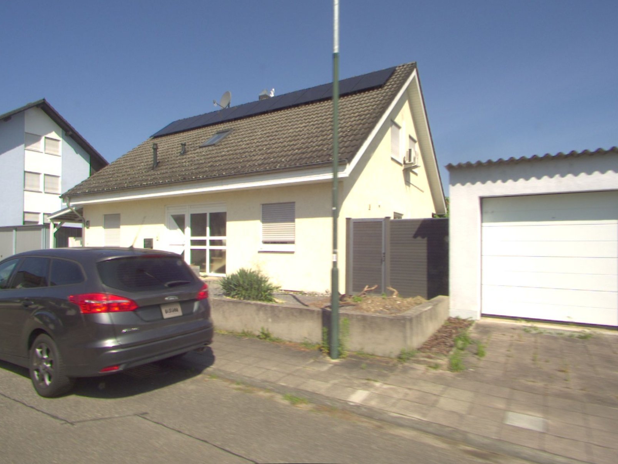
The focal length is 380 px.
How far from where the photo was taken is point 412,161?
1317 cm

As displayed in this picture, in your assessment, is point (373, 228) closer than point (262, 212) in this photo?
Yes

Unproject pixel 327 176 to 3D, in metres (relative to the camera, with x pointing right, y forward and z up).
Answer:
(0.42, 8.88, 1.23)

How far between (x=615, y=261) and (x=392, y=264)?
391 centimetres

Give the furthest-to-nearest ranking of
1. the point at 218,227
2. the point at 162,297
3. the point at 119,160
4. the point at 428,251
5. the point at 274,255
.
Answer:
the point at 119,160 → the point at 218,227 → the point at 274,255 → the point at 428,251 → the point at 162,297

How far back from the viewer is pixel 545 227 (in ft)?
23.0

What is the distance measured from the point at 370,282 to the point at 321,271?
1281mm

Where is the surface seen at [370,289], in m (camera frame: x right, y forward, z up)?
(1.44, 8.93, -1.29)

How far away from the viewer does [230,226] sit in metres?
11.1

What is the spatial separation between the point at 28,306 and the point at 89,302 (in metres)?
1.13

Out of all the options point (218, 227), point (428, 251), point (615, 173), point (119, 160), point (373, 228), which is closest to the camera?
point (615, 173)

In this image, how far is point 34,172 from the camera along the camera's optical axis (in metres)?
27.1

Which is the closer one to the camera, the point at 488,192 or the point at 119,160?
the point at 488,192

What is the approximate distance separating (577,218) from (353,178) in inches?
188

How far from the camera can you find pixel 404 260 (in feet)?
28.4

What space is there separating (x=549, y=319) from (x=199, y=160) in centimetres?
1034

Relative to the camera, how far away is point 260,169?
9833mm

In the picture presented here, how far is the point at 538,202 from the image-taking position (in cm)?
709

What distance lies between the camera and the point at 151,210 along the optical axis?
42.7ft

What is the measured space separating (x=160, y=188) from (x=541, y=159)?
1015cm

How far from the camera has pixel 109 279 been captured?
145 inches

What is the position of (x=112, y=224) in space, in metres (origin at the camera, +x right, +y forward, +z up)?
(-7.50, 14.26, 0.28)
